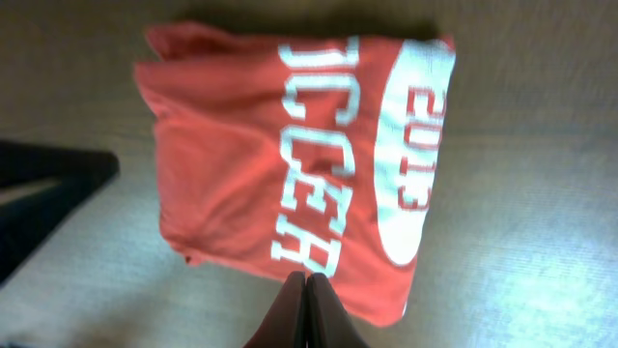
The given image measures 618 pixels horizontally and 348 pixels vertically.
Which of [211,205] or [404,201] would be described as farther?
[211,205]

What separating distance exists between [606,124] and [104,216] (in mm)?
430

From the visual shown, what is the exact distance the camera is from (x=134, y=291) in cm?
35.0

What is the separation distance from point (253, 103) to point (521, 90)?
6.72 inches

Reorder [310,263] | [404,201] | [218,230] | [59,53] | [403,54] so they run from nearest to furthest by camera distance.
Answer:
[403,54]
[404,201]
[310,263]
[218,230]
[59,53]

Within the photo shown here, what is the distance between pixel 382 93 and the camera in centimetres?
17.4

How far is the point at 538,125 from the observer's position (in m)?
0.197

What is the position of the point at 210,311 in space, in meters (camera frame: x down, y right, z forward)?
(0.143, -0.098, 0.322)

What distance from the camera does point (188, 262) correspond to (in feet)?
0.910

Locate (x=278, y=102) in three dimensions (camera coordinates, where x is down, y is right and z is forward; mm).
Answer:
(-44, -17, 199)

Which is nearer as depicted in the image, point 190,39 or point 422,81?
point 422,81

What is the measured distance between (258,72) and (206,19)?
3.42 inches

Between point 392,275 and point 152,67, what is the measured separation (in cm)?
22.3

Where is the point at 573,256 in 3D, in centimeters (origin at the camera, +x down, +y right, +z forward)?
(5.7, 18.0, 20.9)

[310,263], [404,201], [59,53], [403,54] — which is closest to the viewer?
[403,54]

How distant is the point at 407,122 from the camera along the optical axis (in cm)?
17.7

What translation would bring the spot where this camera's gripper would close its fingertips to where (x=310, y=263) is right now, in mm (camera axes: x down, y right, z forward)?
(28, 3, 124)

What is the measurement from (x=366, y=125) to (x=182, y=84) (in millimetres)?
131

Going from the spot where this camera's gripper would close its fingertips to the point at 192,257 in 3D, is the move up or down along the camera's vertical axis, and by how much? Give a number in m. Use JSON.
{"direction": "down", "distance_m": 0.038}

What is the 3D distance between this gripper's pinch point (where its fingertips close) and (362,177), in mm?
107

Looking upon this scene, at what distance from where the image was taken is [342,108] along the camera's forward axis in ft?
0.604

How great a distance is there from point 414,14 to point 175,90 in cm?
17.0

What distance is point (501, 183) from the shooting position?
212 millimetres

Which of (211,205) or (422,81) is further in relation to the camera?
(211,205)

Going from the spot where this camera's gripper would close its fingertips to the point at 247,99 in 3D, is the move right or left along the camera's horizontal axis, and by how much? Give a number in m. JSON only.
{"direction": "left", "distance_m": 0.039}

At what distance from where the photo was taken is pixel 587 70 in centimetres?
18.3

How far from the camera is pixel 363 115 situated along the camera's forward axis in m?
0.180
